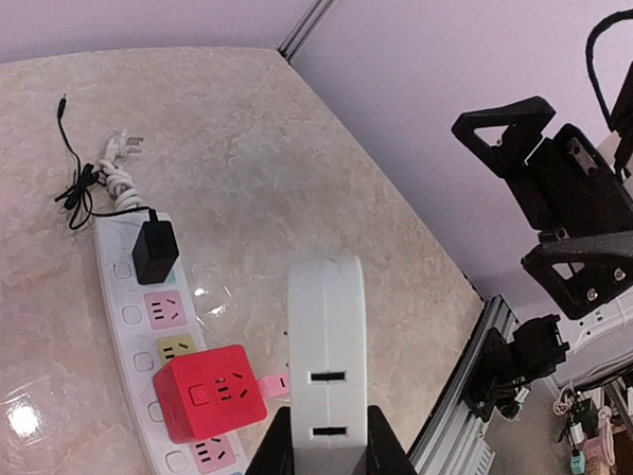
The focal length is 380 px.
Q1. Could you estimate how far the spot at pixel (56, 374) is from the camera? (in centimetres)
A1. 24.3 cm

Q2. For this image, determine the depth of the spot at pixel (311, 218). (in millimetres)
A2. 524 mm

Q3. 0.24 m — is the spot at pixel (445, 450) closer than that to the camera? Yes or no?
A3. no

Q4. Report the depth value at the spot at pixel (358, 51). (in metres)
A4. 0.735 m

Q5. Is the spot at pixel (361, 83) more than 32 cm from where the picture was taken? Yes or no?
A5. yes

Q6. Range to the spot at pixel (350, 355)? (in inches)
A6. 3.1 in

